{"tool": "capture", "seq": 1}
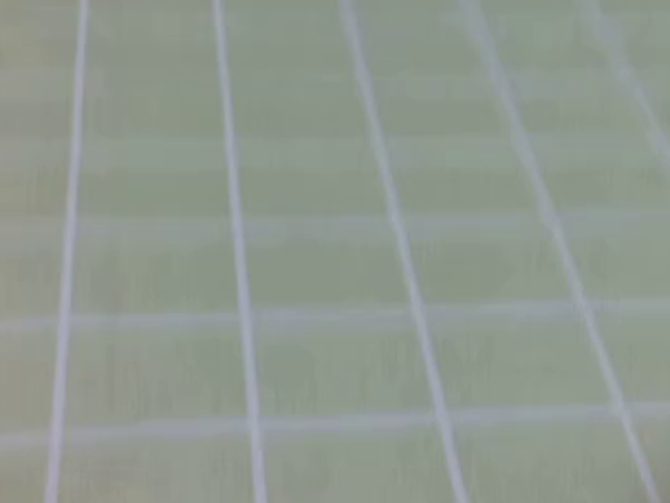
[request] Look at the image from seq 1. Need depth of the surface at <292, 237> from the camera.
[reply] 39.9 centimeters
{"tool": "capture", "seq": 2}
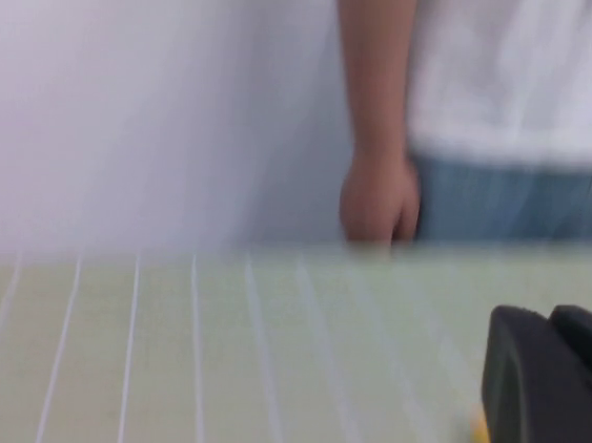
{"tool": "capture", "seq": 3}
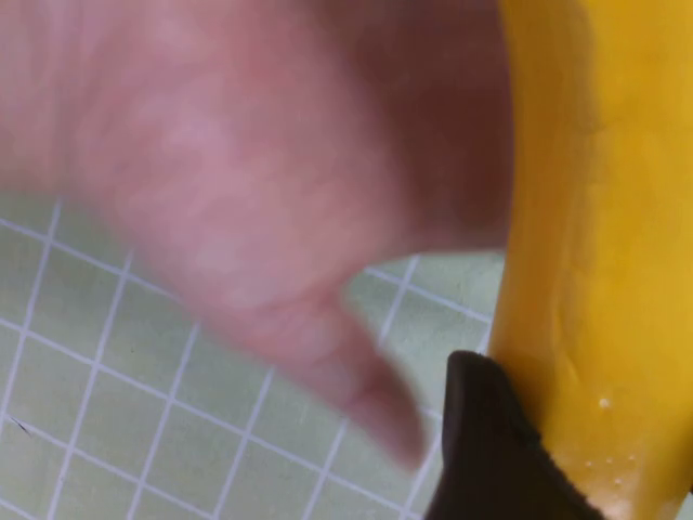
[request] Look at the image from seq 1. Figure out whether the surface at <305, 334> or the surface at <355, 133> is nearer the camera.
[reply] the surface at <305, 334>
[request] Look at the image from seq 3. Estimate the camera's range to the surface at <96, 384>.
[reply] 34.0 centimeters
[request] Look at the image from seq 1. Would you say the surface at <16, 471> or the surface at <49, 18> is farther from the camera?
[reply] the surface at <49, 18>
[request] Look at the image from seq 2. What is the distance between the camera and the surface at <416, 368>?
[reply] 43.2 centimeters
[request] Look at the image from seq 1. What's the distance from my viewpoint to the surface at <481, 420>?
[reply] 33.8 centimeters
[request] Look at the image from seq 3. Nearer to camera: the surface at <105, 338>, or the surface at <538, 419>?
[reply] the surface at <538, 419>
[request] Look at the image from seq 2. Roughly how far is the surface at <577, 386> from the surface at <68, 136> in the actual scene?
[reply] 62.6 centimeters
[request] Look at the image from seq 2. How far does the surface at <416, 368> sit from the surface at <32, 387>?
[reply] 26.5 centimeters
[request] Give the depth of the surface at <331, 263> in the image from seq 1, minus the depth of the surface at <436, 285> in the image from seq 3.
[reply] 11.2 centimeters
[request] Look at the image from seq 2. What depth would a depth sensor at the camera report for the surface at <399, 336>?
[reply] 46.5 centimeters
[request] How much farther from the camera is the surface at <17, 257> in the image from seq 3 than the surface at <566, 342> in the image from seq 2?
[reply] 23.9 centimeters
